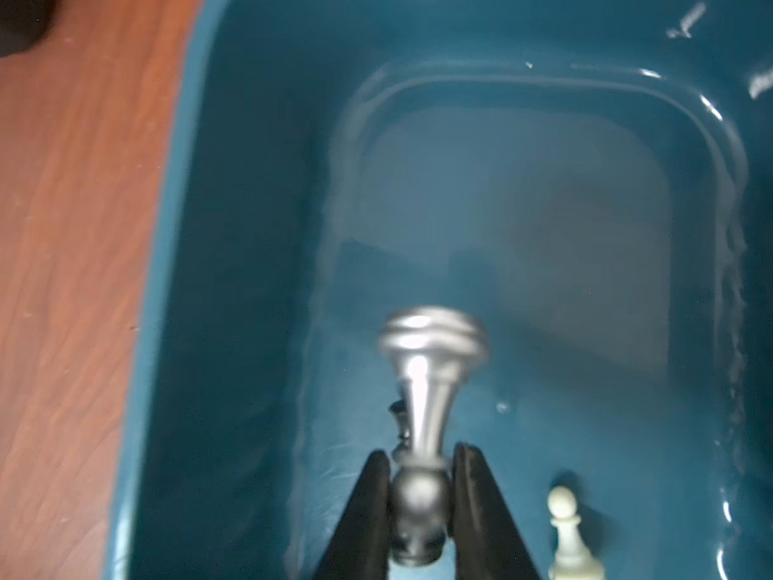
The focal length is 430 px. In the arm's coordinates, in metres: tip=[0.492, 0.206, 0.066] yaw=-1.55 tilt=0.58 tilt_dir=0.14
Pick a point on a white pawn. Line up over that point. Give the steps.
White pawn: pixel (578, 575)
Spot straight below the gripper: (434, 479)
Offset right in the image ≈ 0.039 m
Offset up in the image ≈ -0.039 m
Image right, in the arm's axes = (cos(yaw), sin(yaw)) = (cos(-1.55), sin(-1.55)) = (0.021, -1.000)
Image up, in the arm's axes = (-sin(yaw), cos(yaw)) = (1.000, 0.021)
Move = offset right * image right + offset up * image up = 0.039 * (0.021, -1.000) + (-0.039) * (1.000, 0.021) = (-0.038, -0.040) m
Goal = tip + move = (0.492, 0.206) + (-0.038, -0.040) = (0.454, 0.166) m
Distance to move = sqrt((-0.038)^2 + (-0.040)^2) = 0.055 m
Already lined up (within 0.02 m)? 0.055 >= 0.02, so no
